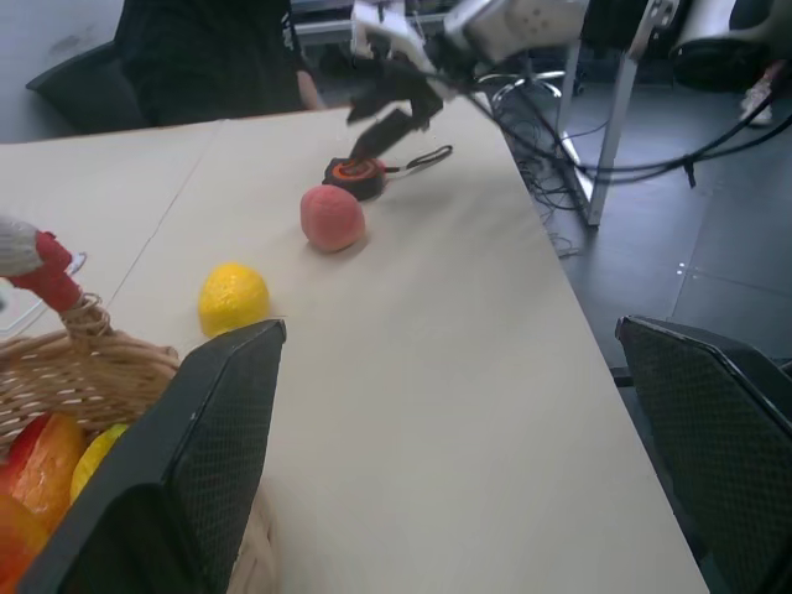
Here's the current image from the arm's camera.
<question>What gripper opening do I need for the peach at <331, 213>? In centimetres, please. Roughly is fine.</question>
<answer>Maybe 6 centimetres.</answer>
